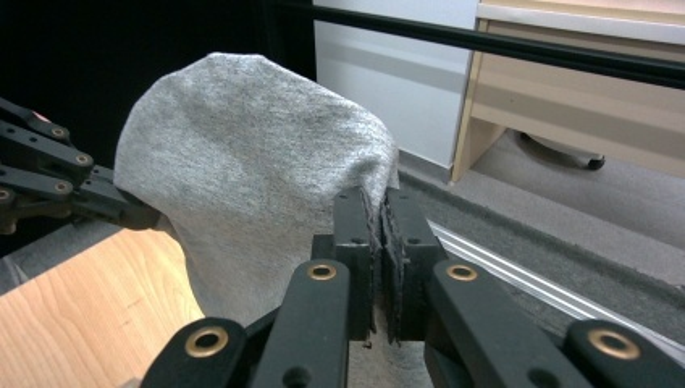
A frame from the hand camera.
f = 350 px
Q: Give me the range from the camera to point column 34, row 92.
A: Approximately 104.9 centimetres.
Q: What's the camera's distance to the grey cloth near column 249, row 170?
A: Approximately 14.1 centimetres.
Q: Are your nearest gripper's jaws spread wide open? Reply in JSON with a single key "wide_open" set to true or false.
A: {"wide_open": false}
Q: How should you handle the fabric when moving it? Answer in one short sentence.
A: Keep a firm grip on it with both grippers and move slowly so that it doesn't slip or get overstretched.
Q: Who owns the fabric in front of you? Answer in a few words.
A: I can't tell from the photo.
Q: How far back from the lens is point column 336, row 177?
A: Approximately 11.5 centimetres.
